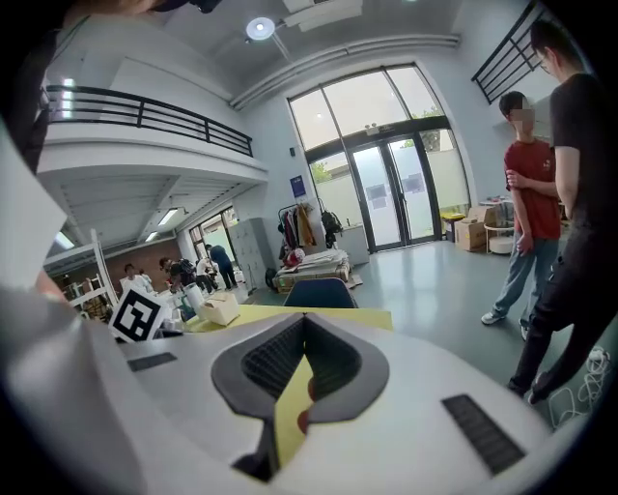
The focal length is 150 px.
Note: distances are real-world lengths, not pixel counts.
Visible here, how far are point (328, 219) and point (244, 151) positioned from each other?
265.0cm

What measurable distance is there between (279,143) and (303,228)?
2184mm

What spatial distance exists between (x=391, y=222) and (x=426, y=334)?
2498mm

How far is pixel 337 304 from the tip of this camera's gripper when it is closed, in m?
0.636

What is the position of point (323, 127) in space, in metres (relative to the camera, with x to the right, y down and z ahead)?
(0.382, -2.748, 2.875)

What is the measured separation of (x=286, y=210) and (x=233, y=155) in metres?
1.545

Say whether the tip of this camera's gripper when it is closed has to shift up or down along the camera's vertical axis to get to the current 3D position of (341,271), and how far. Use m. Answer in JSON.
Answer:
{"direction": "down", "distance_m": 0.341}

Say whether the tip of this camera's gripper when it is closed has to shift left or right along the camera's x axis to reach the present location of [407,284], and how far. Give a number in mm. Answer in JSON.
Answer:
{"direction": "right", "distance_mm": 1330}

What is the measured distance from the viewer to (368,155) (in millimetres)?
2754

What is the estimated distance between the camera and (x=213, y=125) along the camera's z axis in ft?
7.252

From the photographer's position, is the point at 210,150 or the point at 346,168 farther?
the point at 346,168

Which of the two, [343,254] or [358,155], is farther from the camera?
[358,155]

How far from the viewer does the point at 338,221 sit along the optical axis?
2.802 m

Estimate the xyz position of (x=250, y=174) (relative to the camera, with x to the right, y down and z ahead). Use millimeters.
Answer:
(-1213, -1484, 2816)

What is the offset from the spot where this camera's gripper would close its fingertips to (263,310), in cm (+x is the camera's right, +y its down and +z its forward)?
(-23.6, 31.1, 63.3)

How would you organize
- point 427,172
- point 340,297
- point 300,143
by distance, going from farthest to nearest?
point 300,143 → point 427,172 → point 340,297

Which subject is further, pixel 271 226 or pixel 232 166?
pixel 271 226

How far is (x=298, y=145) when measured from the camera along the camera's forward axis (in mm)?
2919

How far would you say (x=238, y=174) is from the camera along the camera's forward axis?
2530 millimetres

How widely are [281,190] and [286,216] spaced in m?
0.759

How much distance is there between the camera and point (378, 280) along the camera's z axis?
2.026 meters

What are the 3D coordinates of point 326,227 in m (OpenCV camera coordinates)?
(0.360, -0.313, 2.707)

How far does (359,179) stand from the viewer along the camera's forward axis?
293.2 cm

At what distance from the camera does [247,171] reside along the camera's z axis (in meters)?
2.744

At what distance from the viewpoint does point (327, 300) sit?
0.706 metres

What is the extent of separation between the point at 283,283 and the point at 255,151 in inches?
129.75

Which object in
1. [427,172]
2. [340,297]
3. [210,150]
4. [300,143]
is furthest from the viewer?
[300,143]
